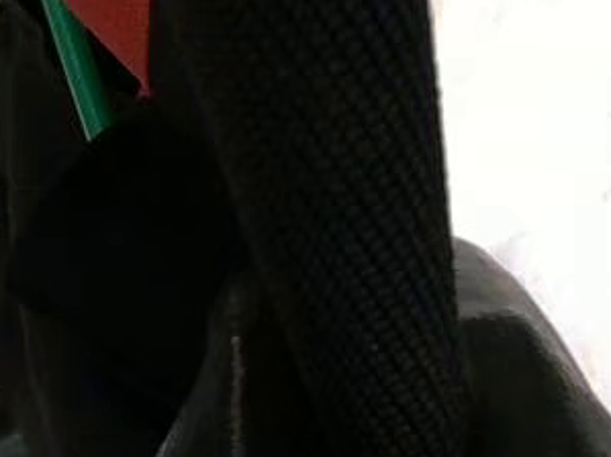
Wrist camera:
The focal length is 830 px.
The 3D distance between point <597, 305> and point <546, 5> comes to 272mm.
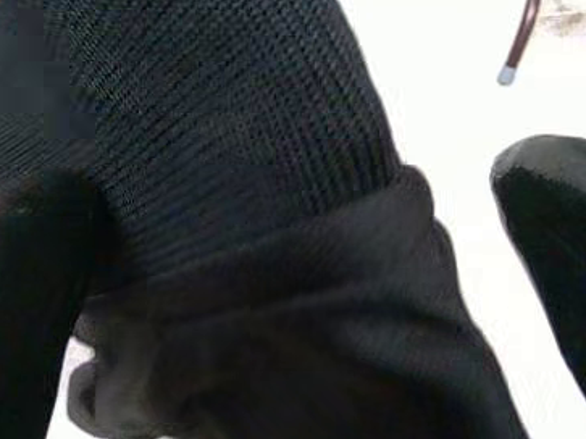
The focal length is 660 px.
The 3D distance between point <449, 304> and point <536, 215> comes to 18mm.
